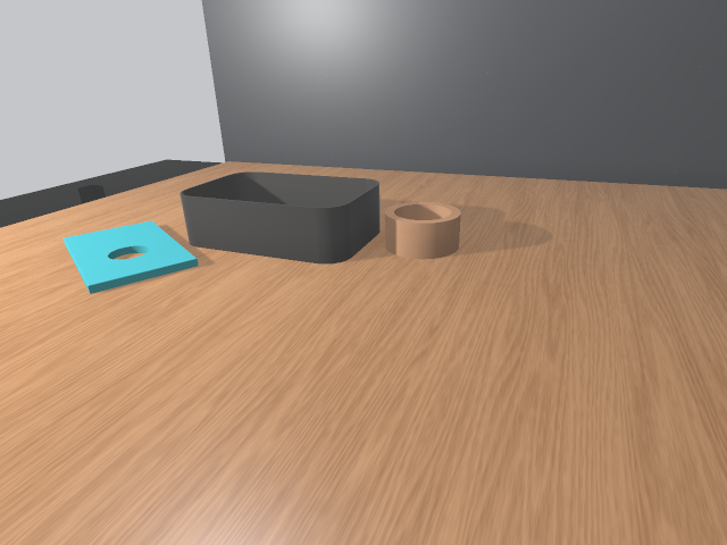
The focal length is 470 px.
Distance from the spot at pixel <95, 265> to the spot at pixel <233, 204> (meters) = 0.185
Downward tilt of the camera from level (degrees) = 24
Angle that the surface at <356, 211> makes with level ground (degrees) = 90
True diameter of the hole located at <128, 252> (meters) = 0.051
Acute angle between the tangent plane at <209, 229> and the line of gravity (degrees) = 0
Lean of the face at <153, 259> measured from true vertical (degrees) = 90
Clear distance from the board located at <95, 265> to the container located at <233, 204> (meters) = 0.018
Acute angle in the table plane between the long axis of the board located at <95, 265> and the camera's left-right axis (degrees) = 53
